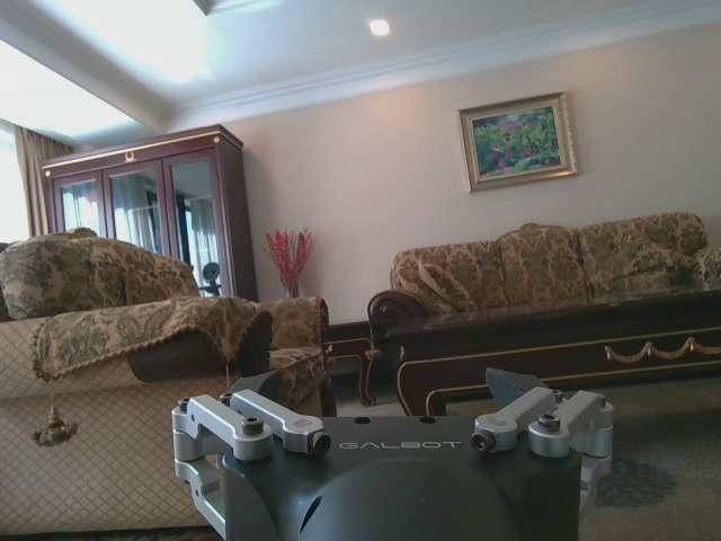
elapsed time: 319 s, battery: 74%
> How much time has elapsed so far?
319 s
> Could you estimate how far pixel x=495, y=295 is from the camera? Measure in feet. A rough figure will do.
10 feet.
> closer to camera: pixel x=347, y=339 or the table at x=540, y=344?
The table at x=540, y=344.
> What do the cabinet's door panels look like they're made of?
They look like glass set in dark wooden frames.
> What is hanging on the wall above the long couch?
A framed painting
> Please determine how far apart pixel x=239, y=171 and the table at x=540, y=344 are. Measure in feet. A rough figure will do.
9 feet.
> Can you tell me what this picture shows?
A robot gripper points into a living room with ornate patterned sofas, dark wooden furniture, a glass-fronted cabinet and a picture on the wall.
